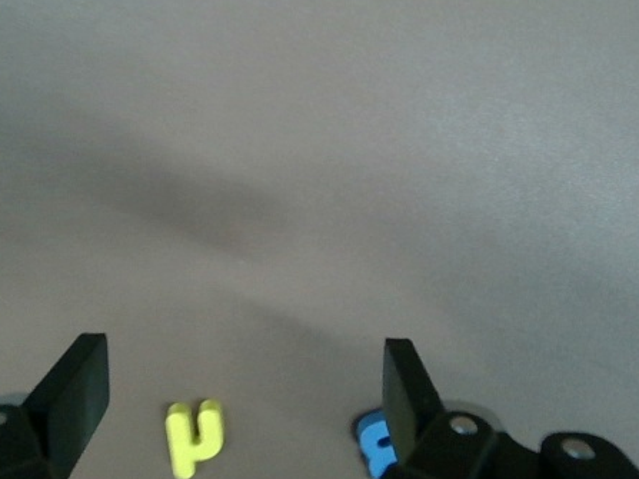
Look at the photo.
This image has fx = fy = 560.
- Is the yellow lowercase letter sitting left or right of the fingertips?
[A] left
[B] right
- A
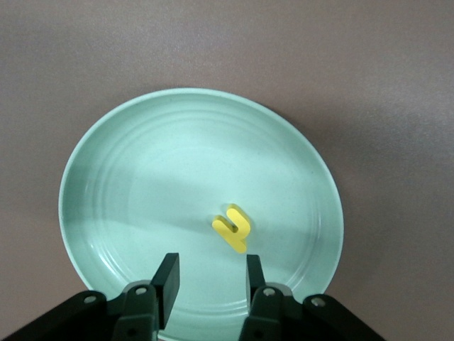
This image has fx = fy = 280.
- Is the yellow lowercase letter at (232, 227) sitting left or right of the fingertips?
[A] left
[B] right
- B
